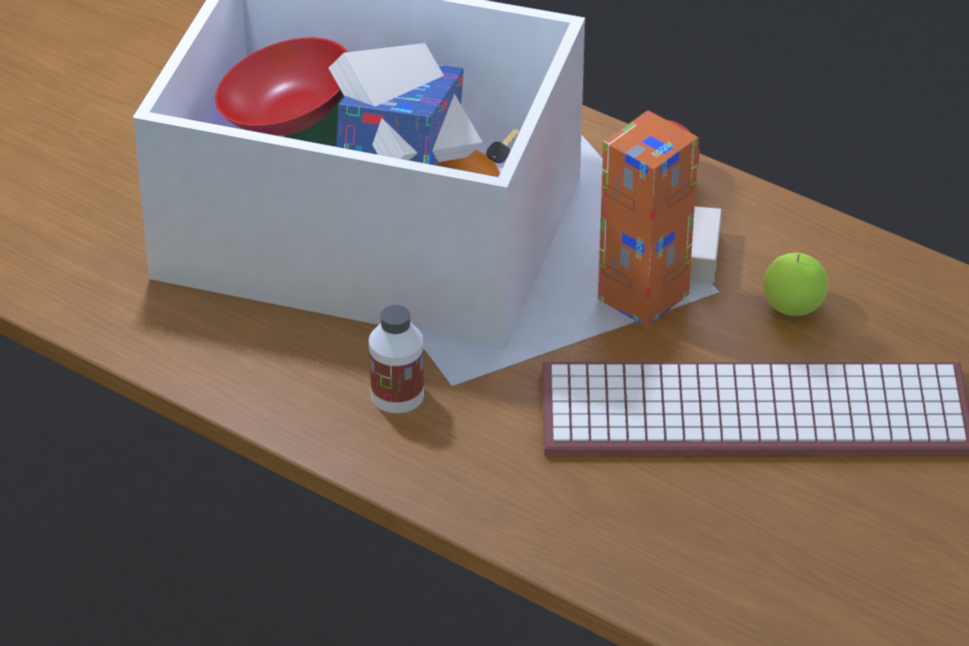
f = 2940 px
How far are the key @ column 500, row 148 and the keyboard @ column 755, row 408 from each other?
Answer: ~1.4 feet
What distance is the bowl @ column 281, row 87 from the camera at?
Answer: ~10.4 feet
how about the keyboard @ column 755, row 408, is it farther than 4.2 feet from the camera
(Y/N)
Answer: Y
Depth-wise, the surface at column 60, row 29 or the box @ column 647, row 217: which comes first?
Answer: The box @ column 647, row 217
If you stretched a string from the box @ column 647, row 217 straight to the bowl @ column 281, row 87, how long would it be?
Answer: ~1.5 feet
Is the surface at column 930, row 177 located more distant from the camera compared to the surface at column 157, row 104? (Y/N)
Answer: Y
